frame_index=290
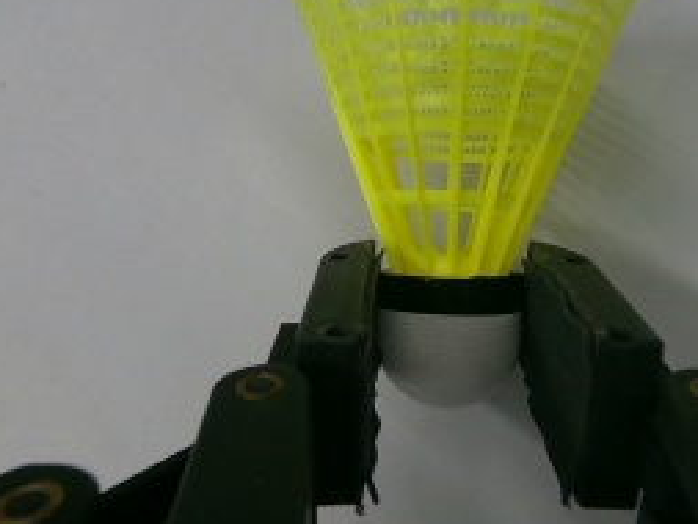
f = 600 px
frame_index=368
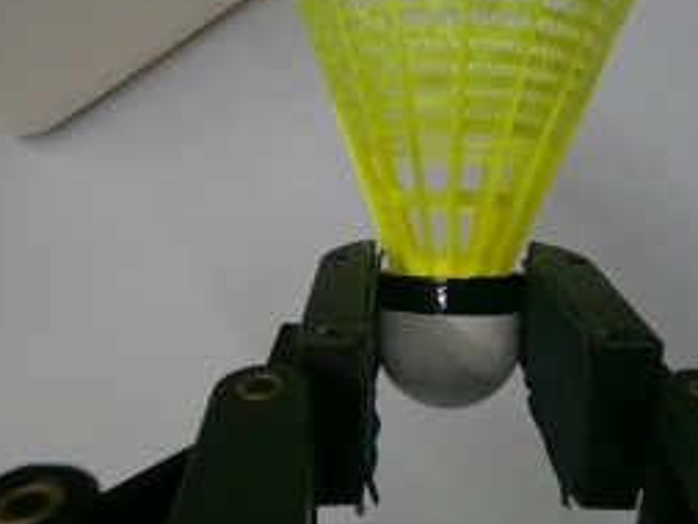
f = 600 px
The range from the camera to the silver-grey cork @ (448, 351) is eighty-five millimetres.
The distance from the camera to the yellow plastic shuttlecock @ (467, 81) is sixty-six millimetres.
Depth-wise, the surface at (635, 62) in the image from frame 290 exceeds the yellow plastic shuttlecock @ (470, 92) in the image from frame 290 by fifty-nine millimetres.
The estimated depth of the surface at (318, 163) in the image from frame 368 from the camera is two hundred seventy-eight millimetres.
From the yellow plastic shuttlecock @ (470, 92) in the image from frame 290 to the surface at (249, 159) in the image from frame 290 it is eighty-nine millimetres.
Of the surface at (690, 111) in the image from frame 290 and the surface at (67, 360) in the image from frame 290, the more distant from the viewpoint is the surface at (67, 360) in the image from frame 290.
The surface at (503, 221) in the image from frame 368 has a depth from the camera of seventy-four millimetres.
